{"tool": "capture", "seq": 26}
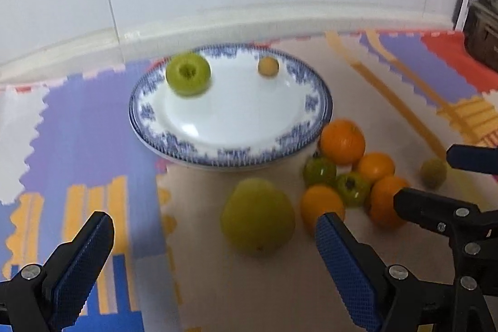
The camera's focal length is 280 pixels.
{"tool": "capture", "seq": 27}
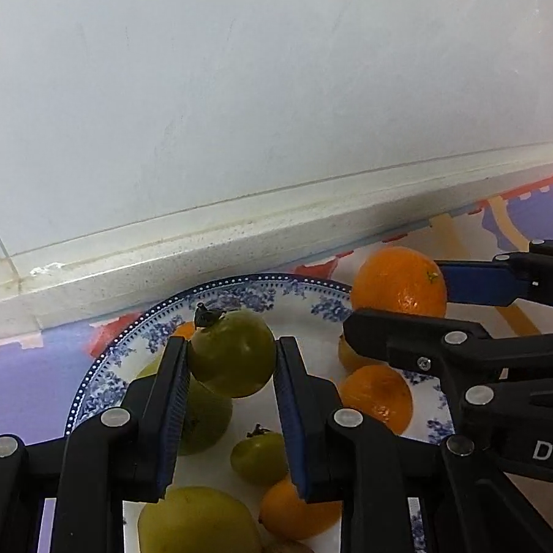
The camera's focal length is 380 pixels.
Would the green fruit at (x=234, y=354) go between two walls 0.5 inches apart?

Nope.

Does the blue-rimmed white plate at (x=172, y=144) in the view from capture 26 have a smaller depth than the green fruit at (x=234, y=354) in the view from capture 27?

Nope.

